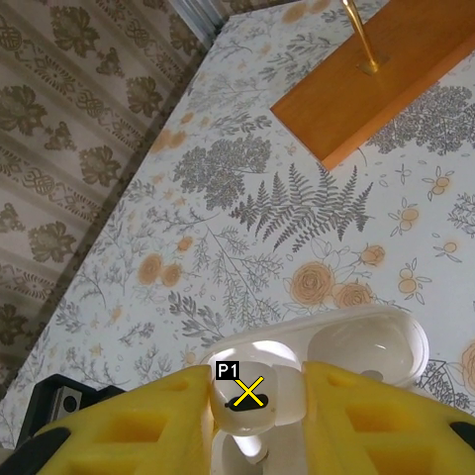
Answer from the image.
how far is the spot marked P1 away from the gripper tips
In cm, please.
0.7
